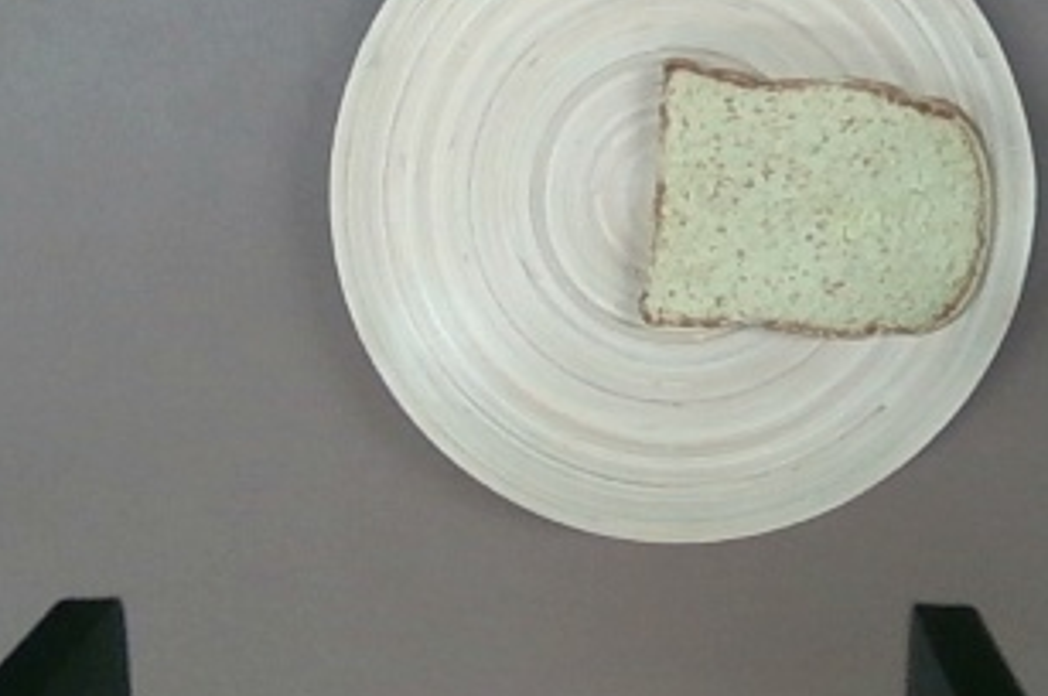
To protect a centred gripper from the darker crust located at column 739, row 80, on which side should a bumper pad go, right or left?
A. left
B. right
B

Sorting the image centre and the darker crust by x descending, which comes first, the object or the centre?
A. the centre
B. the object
B

